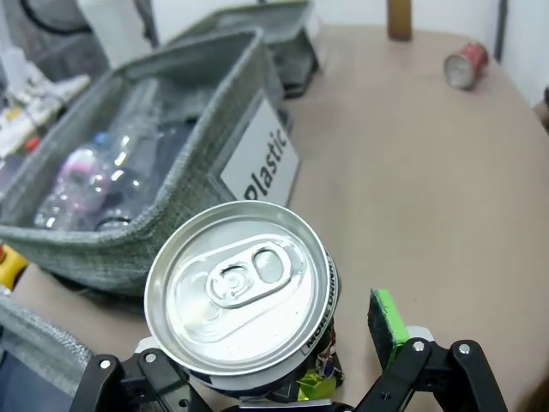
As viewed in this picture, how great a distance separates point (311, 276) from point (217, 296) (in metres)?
0.027

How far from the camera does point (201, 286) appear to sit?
89 mm

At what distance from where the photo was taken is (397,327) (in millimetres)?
102

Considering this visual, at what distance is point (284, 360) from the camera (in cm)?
7.6

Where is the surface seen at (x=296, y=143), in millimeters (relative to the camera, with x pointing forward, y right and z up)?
(339, 23, 75)

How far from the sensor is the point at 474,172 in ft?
0.883

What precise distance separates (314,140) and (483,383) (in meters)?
0.301

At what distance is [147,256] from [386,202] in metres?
0.198

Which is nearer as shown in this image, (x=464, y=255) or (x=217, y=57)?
(x=464, y=255)

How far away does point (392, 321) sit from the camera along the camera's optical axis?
0.348ft

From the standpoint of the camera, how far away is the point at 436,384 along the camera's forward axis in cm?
8.4

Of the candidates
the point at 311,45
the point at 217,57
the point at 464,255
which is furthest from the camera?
the point at 311,45

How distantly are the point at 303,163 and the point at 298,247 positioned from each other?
0.766 ft

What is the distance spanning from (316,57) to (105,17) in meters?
0.474

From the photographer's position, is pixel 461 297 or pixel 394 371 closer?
pixel 394 371

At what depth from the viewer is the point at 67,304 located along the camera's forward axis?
0.233m

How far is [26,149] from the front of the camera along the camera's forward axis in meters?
0.654

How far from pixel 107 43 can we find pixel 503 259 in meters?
0.807

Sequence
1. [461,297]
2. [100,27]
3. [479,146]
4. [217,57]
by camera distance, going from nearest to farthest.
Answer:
[461,297]
[479,146]
[217,57]
[100,27]

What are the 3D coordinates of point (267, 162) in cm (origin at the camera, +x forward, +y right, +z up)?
(25.3, -0.7, 4.0)

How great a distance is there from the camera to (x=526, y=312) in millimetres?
167

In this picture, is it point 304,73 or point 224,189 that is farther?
point 304,73

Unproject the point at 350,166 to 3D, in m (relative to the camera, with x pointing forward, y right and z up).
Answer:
(0.301, 0.074, 0.045)
